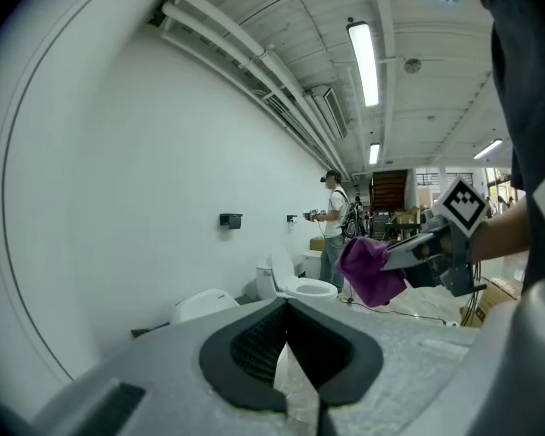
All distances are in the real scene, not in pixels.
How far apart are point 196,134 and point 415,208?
5892 millimetres

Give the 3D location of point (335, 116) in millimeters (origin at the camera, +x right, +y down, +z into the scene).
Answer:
(955, -1617, 2018)

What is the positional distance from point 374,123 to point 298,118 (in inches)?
65.21

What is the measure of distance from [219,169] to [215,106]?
62.6 cm

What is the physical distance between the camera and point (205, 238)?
1167mm

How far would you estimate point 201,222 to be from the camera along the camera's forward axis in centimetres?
114.9

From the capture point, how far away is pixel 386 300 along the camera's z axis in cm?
17.4

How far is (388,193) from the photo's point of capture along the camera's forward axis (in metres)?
4.760

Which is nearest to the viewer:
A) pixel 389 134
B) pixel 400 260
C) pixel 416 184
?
pixel 400 260

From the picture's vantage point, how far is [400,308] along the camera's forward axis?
1.196 meters

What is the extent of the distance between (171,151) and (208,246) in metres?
0.772

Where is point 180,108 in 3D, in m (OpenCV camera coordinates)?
(-0.728, -0.854, 0.957)

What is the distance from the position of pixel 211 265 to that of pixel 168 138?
40.39 inches

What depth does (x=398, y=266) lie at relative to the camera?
0.167 metres

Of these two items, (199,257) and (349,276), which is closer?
(349,276)

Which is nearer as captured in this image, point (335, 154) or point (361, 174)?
point (335, 154)

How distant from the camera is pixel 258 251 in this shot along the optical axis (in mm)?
1679

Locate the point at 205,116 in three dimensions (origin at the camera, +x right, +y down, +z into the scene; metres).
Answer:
(-0.598, -0.890, 1.154)

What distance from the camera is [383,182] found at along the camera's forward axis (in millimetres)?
4779

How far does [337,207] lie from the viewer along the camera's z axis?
5.637ft

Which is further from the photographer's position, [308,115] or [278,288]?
[308,115]

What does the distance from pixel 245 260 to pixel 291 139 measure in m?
2.093

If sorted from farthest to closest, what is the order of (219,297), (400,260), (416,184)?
(416,184) > (219,297) > (400,260)
